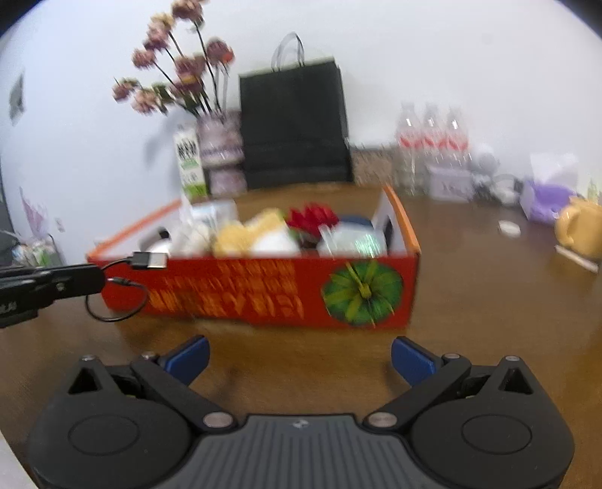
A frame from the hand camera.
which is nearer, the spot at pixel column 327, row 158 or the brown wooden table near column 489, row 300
the brown wooden table near column 489, row 300
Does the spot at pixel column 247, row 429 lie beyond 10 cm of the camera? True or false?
false
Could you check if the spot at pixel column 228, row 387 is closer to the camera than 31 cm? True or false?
true
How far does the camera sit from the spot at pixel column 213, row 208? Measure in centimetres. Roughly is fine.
about 37 cm
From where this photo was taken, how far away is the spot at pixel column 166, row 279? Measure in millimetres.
about 229 mm
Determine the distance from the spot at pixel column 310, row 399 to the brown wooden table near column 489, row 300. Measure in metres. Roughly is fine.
about 0.20 m
